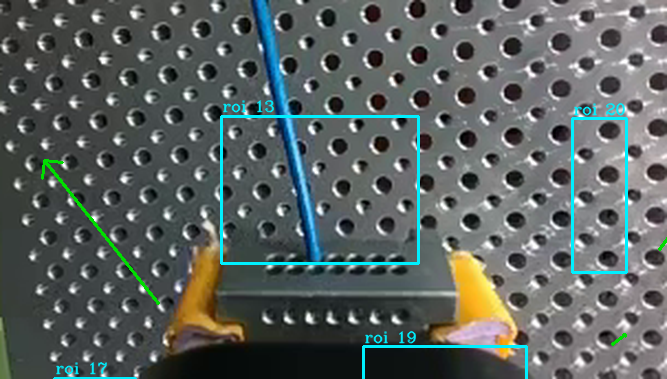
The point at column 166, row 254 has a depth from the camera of 34.6 cm.
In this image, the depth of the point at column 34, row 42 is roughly 32.6 cm.
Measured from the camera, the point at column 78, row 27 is 32.0 cm away.
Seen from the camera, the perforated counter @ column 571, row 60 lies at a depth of 28.8 cm.
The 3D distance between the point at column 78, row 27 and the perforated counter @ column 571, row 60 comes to 23.0 cm.
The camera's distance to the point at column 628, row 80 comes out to 28.7 cm.
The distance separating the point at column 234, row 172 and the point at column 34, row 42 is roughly 11.8 cm.
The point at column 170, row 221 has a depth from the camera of 34.1 cm.
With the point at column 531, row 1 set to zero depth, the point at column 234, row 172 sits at 4.4 cm.
